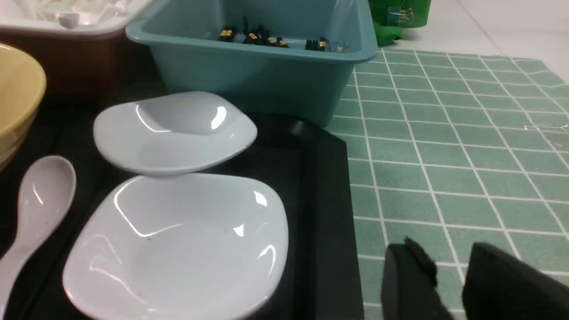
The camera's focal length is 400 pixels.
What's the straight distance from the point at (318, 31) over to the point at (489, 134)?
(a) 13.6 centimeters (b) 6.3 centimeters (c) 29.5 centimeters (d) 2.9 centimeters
(c) 29.5 centimeters
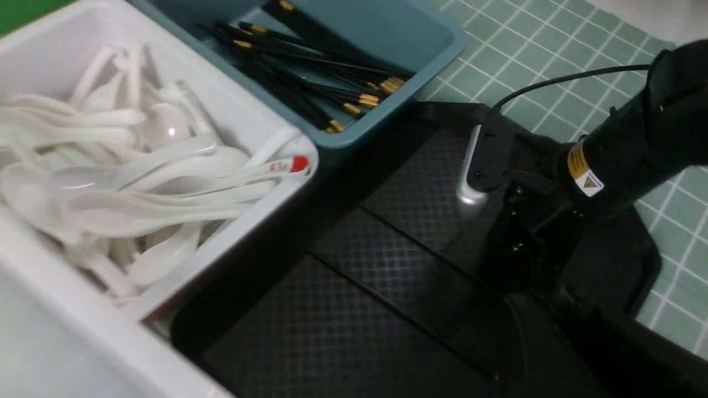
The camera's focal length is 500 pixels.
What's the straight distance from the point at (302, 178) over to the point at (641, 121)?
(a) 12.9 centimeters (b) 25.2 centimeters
(b) 25.2 centimeters
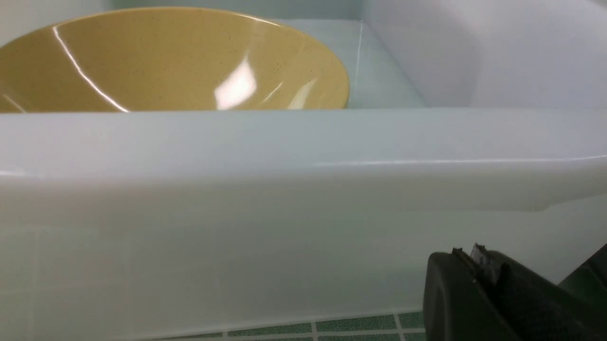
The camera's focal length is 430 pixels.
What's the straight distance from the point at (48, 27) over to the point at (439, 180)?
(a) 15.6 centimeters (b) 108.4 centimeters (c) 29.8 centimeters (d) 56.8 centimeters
(c) 29.8 centimeters
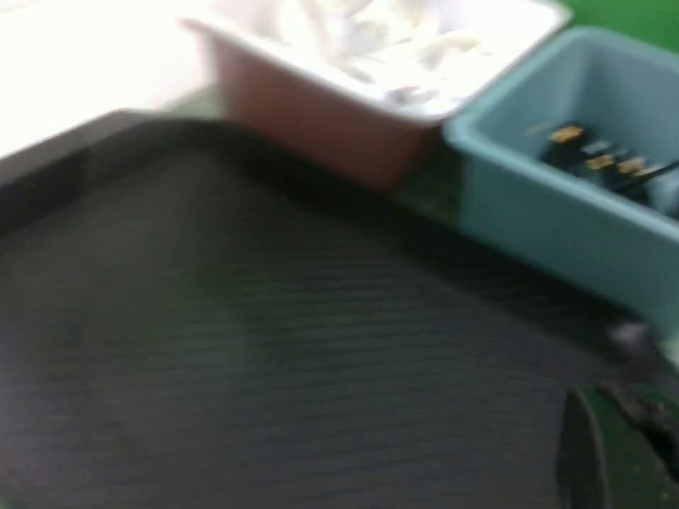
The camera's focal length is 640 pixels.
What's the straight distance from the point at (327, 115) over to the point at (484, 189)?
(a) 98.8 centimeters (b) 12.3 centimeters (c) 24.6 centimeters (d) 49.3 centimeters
(b) 12.3 centimeters
